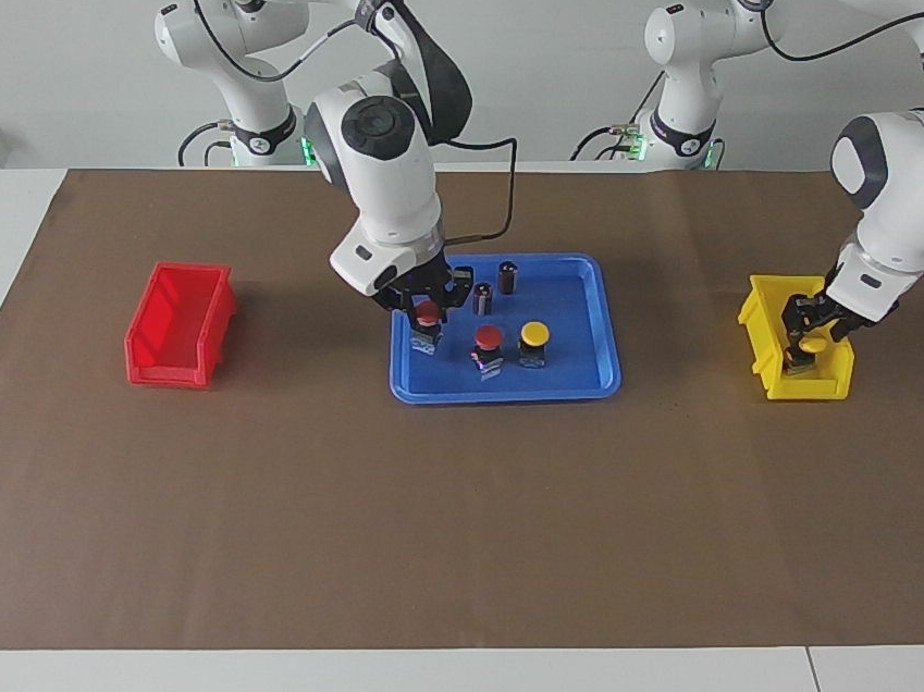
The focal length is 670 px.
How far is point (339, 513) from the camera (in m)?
0.873
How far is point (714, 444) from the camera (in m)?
0.938
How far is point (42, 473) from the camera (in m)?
0.896
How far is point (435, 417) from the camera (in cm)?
95.4
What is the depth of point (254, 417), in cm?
95.0
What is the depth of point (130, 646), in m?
0.777
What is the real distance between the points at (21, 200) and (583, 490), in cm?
107.8
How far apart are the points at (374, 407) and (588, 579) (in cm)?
36.8
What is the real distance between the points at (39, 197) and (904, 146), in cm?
131.6
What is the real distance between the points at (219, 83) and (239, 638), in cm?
88.4
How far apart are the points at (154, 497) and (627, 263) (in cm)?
79.2
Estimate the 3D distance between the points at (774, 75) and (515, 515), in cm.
153.8
